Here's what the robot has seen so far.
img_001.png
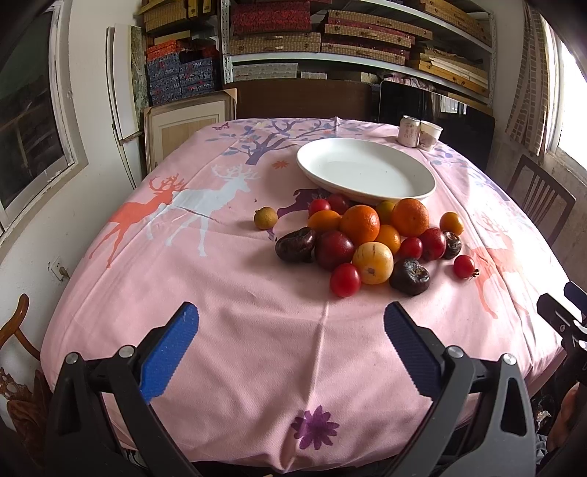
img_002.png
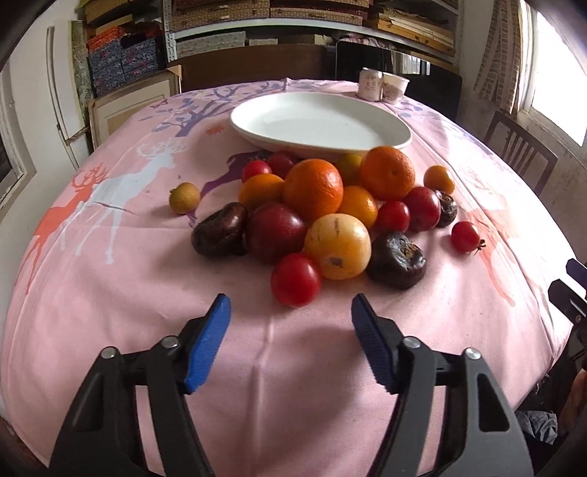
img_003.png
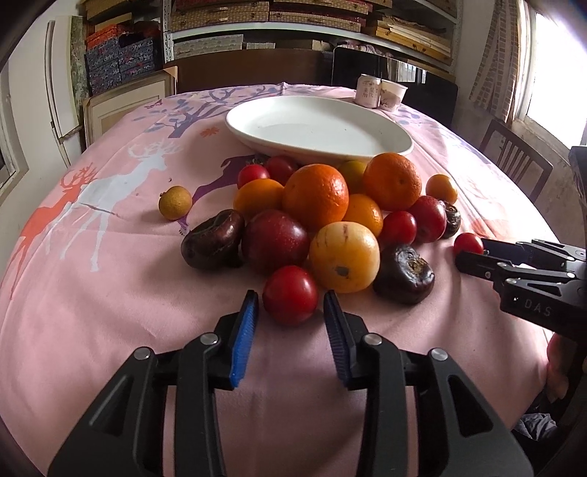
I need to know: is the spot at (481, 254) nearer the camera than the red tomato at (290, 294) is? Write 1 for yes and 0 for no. 0
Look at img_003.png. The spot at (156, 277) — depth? The z-distance from the camera to the spot at (156, 277) is 13.4 centimetres.
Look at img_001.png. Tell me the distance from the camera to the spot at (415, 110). The estimated depth of the spot at (415, 110) from the camera is 104.7 centimetres.
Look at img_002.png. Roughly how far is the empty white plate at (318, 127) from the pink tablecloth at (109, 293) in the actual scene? Going straight from the empty white plate at (318, 127) to the pink tablecloth at (109, 293) covers 33.2 centimetres.
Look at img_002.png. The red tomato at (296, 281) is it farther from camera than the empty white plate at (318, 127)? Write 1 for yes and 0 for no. 0
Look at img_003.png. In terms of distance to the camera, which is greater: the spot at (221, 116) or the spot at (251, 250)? Of the pair the spot at (221, 116) and the spot at (251, 250), the one farther out is the spot at (221, 116).
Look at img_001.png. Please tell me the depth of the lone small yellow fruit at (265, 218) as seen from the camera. Measured from the camera, the lone small yellow fruit at (265, 218) is 27.3 centimetres away.
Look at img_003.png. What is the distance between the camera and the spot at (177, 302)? From the look of it, the spot at (177, 302) is 12.4 centimetres from the camera.
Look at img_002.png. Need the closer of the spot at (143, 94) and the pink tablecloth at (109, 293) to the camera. For the spot at (143, 94) versus the pink tablecloth at (109, 293), closer to the camera is the pink tablecloth at (109, 293).
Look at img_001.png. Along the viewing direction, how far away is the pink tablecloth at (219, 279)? The pink tablecloth at (219, 279) is at a depth of 22.1 centimetres.
